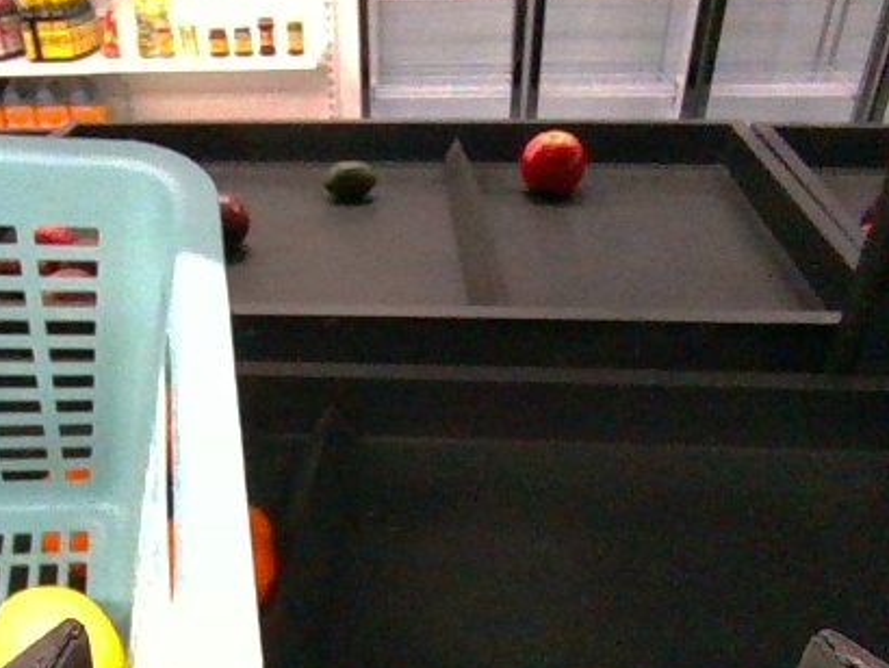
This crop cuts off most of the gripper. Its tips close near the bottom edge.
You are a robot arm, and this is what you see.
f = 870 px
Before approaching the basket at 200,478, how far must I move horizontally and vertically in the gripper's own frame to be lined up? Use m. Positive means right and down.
-0.055, 0.051
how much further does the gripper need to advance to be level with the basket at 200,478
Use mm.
125
